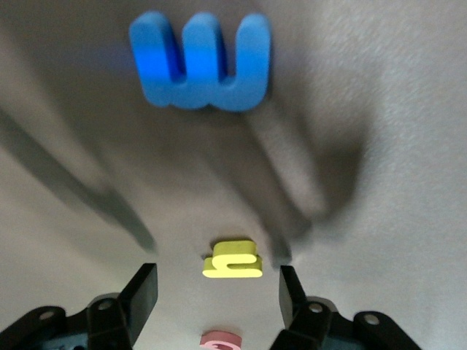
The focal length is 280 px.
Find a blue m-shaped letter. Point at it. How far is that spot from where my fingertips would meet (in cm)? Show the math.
Where the fingertips would meet: at (218, 285), depth ≈ 16.4 cm
Blue m-shaped letter: at (187, 78), depth ≈ 7.9 cm
Ahead = object depth − fingertip depth = 7.9 − 16.4 = -8.5 cm
Right of the fingertips ≈ -0.3 cm
Down from the fingertips ≈ -9.0 cm
Distance = √(ahead² + right² + down²) = √((-8.5)² + (-0.3)² + (-9.0)²) = 12.4 cm
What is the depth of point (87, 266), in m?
0.19
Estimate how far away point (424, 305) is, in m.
0.16
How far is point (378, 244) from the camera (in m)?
0.13
